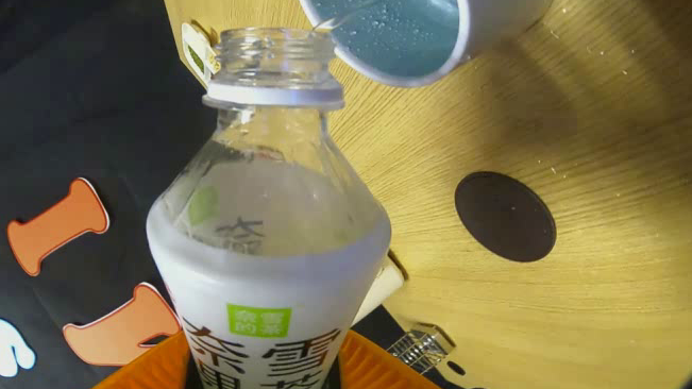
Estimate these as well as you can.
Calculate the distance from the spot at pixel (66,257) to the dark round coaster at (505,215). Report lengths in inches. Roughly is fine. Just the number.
34

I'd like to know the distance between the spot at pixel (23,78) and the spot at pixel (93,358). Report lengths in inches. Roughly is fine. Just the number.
39

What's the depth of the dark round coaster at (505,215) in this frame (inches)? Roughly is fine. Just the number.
12

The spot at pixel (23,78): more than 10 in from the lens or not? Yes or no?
Yes.

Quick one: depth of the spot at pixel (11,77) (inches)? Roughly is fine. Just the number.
26

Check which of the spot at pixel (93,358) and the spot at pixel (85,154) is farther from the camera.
spot at pixel (85,154)

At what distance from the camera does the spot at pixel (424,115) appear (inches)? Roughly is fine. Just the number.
12

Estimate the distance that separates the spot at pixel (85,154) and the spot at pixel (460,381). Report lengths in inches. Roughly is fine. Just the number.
44

